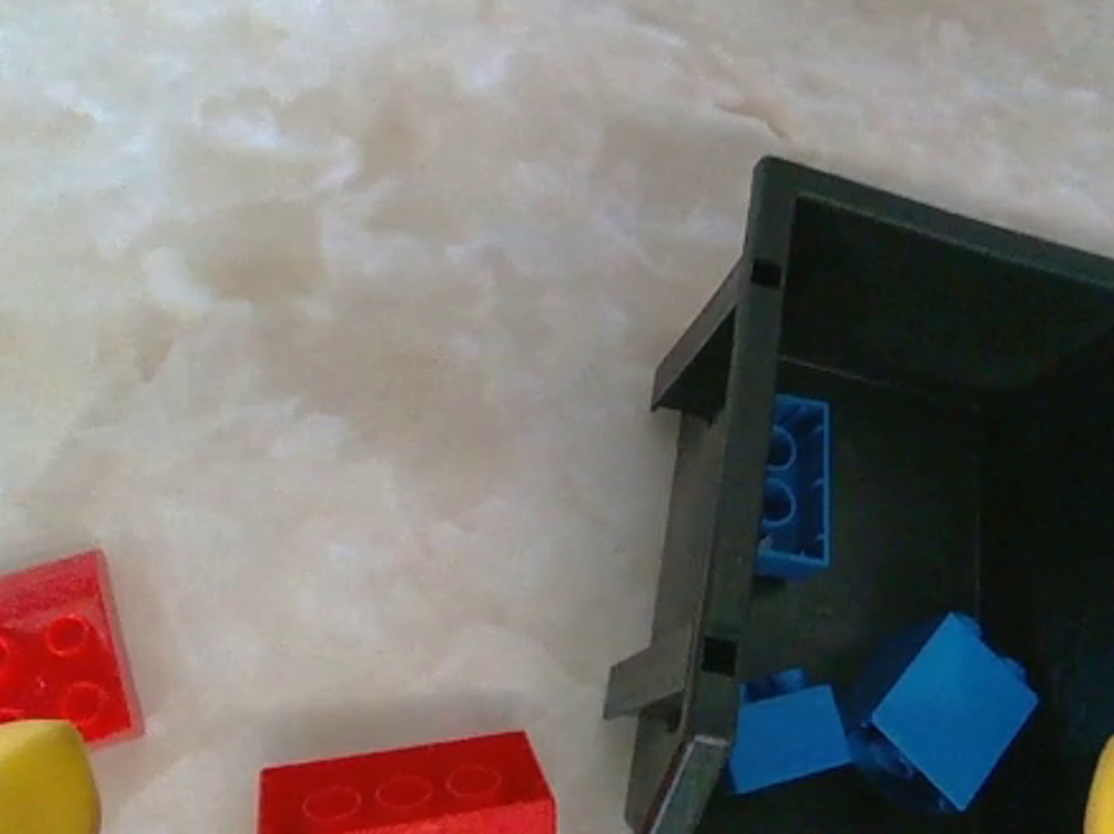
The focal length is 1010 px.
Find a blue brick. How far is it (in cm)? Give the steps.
Pixel: (937, 710)
Edge pixels: (886, 783), (982, 642)
Span in the image = √((982 − 886)² + (783 − 642)²) = 171 px
True span ≈ 4.4 cm
Distance = focal length × true span / span in the image = 1010 × 4.4 / 171 = 26.0 cm
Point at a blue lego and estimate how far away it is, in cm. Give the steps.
Pixel: (794, 532)
Edge pixels: (790, 579), (808, 399)
Span in the image = √((808 − 790)² + (579 − 399)²) = 181 px
True span ≈ 5.1 cm
Distance = focal length × true span / span in the image = 1010 × 5.1 / 181 = 28.5 cm
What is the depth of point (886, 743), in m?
0.250
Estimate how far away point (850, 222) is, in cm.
24.9
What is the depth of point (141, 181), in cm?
29.3
